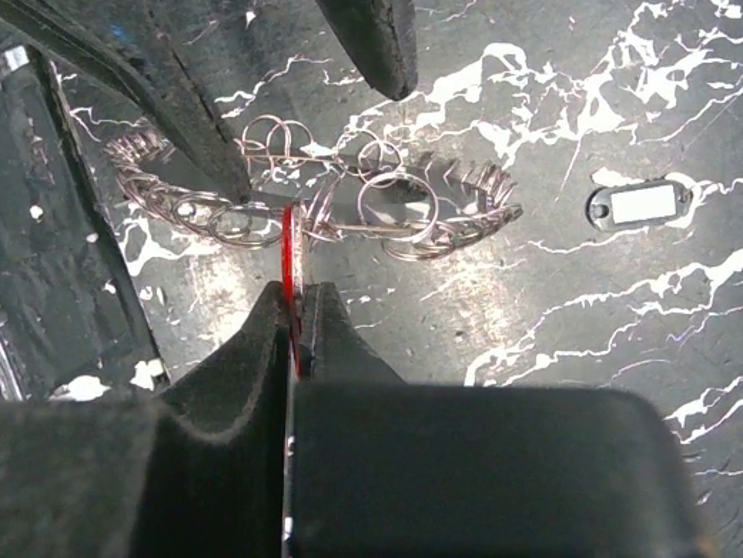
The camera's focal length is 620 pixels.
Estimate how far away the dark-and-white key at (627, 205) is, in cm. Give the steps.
True size ~ 5.0 cm
Edges: (587, 212), (691, 196)
Apparent size = sqrt((691 - 587)**2 + (212 - 196)**2) = 105 px
Depth = focal length * true size / apparent size = 620 * 5.0 / 105 = 29.5 cm
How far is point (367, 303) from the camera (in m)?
0.302
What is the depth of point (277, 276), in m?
0.301
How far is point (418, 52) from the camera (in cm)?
29.6
